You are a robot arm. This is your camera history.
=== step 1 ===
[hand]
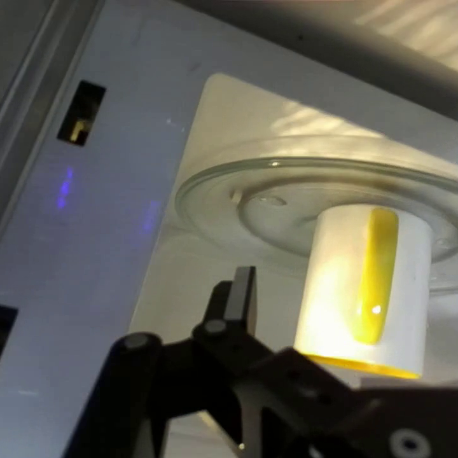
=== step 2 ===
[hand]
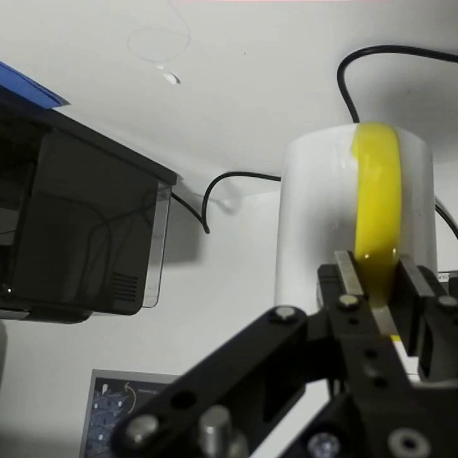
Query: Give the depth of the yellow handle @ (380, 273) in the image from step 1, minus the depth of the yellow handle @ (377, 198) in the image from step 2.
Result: 0.104 meters
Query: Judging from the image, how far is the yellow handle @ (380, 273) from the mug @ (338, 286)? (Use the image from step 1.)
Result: 0.026 meters
